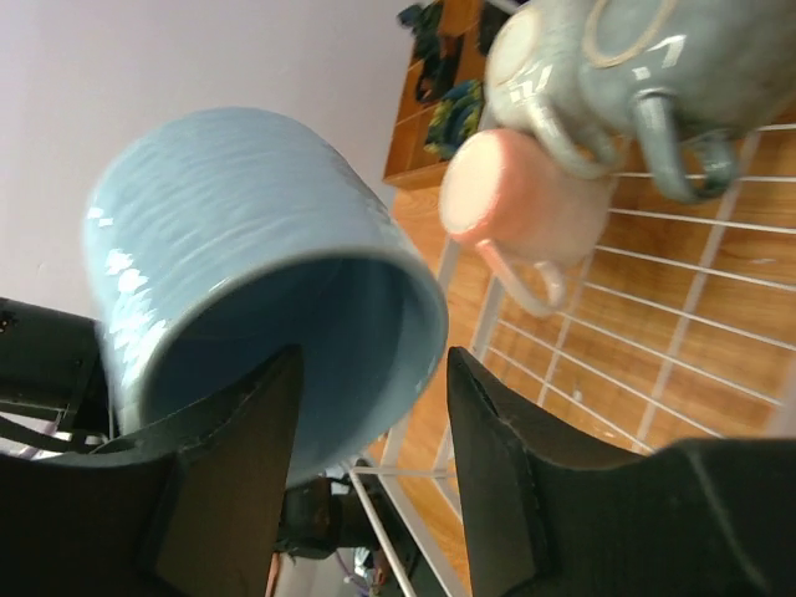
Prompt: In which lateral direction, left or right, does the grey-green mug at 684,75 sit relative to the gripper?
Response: Right

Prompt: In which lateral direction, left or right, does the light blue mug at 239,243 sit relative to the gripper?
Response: Left

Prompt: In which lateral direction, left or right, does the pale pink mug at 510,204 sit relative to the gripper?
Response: Right

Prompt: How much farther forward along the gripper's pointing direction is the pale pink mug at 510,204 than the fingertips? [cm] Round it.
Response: 16 cm

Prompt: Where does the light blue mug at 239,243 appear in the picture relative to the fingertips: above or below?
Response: Above

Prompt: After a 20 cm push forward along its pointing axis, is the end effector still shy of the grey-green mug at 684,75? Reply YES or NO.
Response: NO

